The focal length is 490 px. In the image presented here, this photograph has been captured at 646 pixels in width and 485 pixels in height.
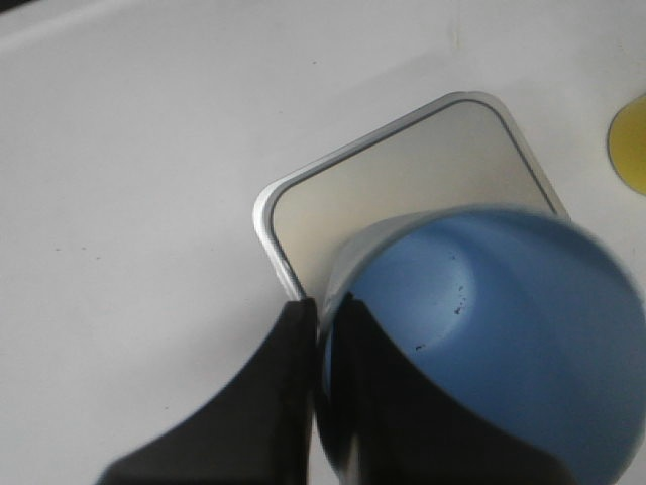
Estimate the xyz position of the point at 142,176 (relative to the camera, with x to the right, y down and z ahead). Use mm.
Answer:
(-98, -24, 270)

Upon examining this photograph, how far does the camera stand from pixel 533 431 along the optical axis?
0.502ft

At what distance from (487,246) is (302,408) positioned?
12.1cm

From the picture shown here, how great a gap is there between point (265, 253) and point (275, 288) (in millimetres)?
20

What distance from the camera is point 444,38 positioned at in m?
0.298

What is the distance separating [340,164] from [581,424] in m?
0.148

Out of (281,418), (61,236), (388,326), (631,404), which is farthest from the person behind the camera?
(61,236)

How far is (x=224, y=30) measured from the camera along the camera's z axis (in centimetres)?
28.6

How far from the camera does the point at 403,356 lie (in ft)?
0.303

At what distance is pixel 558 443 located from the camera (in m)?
0.146

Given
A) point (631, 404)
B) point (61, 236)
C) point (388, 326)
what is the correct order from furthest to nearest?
1. point (61, 236)
2. point (388, 326)
3. point (631, 404)

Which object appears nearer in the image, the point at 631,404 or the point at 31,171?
the point at 631,404

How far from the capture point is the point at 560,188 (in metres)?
0.289

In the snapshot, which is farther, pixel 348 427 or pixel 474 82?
pixel 474 82

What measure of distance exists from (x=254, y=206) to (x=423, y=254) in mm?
112

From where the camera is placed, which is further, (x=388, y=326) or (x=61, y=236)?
(x=61, y=236)

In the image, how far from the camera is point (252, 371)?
0.086 m

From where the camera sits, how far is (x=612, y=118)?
0.300 m

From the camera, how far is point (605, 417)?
0.466 ft

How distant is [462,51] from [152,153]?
0.190 m

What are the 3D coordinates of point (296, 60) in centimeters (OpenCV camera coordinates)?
(-1.6, -9.2, 28.7)

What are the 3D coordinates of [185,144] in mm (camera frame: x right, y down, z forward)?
(-77, -41, 274)

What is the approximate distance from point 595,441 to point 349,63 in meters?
0.223
